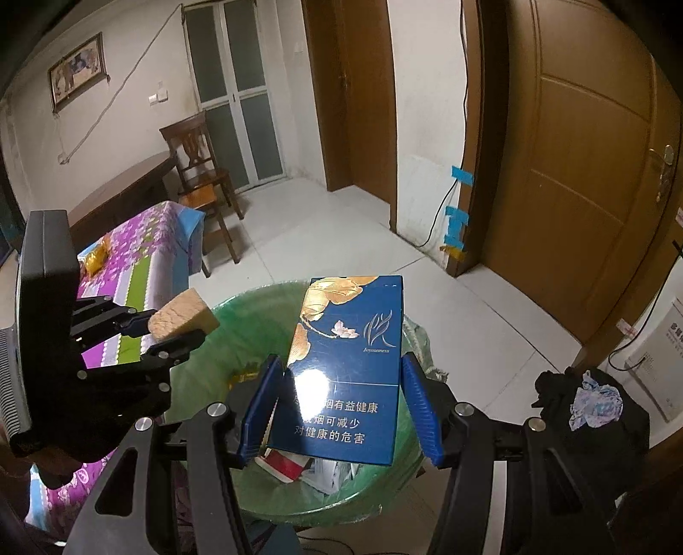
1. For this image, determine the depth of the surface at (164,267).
Roughly 0.383 meters.
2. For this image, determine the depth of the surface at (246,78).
Roughly 1.721 meters.
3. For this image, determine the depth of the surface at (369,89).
Roughly 1.400 meters.
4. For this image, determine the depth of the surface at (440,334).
Roughly 1.080 meters.
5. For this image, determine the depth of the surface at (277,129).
Roughly 2.186 meters.
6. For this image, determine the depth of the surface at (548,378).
Roughly 0.762 meters.
